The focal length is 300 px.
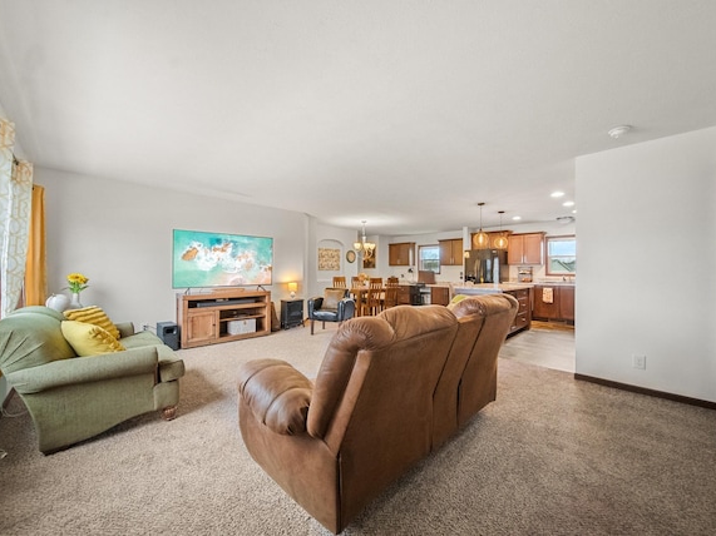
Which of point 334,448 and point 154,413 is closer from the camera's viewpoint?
point 334,448

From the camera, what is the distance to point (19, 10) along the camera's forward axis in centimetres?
138

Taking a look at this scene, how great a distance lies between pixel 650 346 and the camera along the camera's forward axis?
8.91 ft

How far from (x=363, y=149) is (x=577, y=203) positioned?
225cm

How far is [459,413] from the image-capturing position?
1.98 metres

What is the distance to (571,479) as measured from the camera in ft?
5.35

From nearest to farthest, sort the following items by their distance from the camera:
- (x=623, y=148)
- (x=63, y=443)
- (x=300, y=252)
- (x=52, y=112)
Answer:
1. (x=63, y=443)
2. (x=52, y=112)
3. (x=623, y=148)
4. (x=300, y=252)

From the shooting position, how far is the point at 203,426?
7.21ft

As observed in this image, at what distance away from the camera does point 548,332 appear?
5.51 m

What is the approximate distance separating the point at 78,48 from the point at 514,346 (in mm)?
5320

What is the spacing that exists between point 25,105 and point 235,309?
338 centimetres

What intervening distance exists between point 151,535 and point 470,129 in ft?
10.4

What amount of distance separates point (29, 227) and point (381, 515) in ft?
13.1

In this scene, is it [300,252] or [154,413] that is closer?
[154,413]

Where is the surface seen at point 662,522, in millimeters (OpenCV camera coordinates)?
(1358, 1138, 1355)

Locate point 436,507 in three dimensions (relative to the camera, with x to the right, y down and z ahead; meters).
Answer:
(0.37, 1.14, 1.44)

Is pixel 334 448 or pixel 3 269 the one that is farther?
pixel 3 269

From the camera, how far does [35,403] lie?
1.80 metres

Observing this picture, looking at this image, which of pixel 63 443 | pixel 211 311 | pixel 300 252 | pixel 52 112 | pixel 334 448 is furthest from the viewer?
pixel 300 252

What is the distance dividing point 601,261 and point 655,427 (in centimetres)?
147

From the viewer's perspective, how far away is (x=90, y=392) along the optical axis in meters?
1.96

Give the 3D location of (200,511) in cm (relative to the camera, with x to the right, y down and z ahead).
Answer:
(-75, 115, 143)

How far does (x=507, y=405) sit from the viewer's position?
99.8 inches
